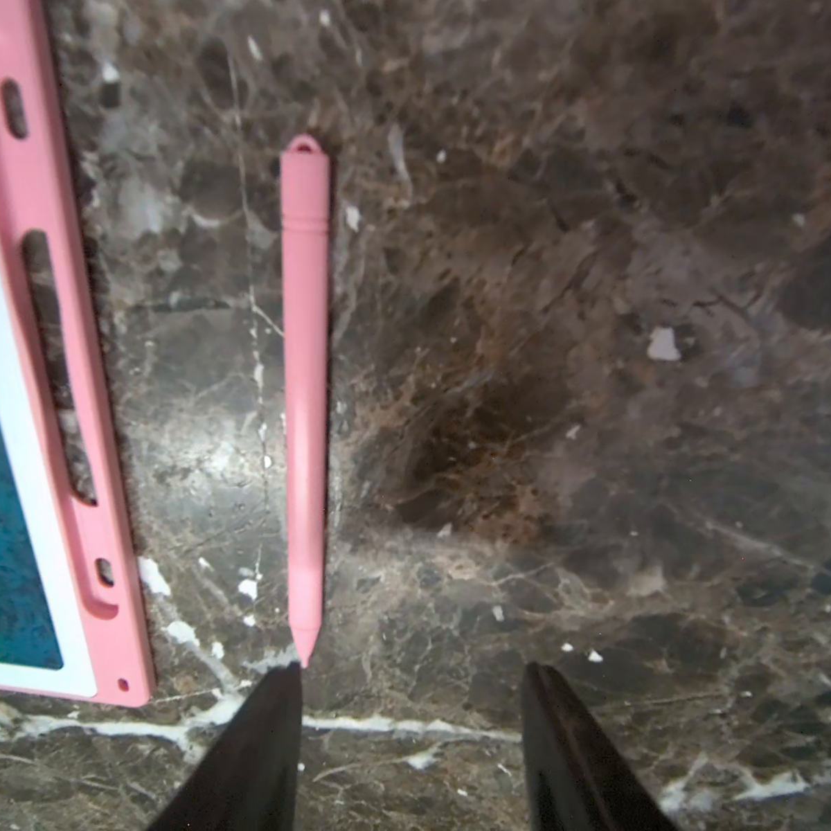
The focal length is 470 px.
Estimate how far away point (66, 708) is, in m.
0.149
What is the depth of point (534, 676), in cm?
8.8
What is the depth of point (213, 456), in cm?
11.2
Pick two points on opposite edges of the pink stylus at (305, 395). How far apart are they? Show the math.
Real size ≈ 12.2 cm
Opposite edges: (305, 135), (305, 666)
Size in pixels = 666 − 135 = 531 px
